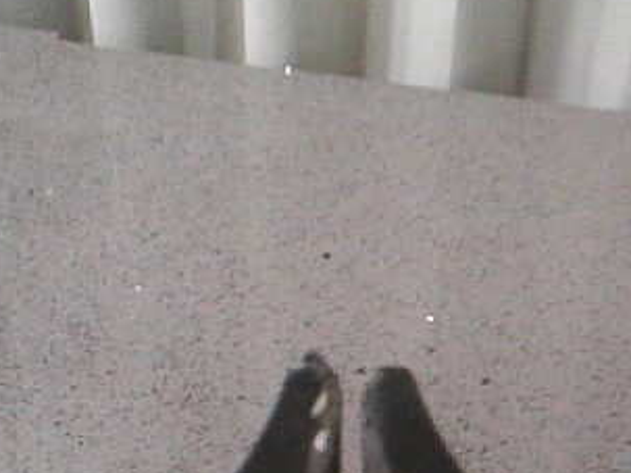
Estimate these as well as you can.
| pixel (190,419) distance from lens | 47.2 centimeters |
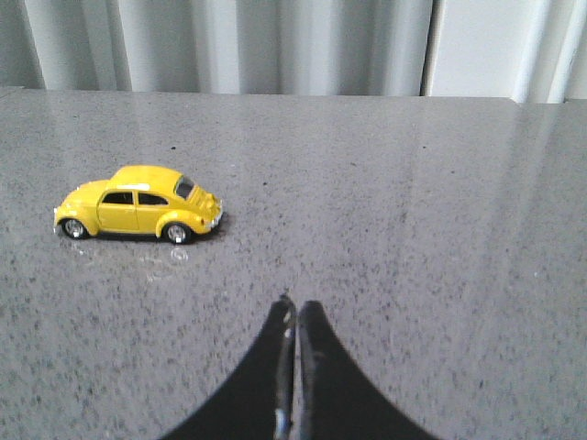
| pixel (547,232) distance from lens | 32.0 centimeters |
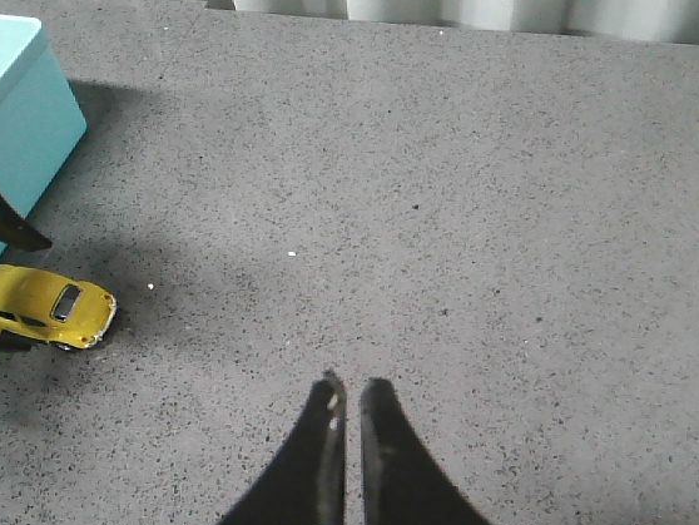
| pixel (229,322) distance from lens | 42.1 centimeters |
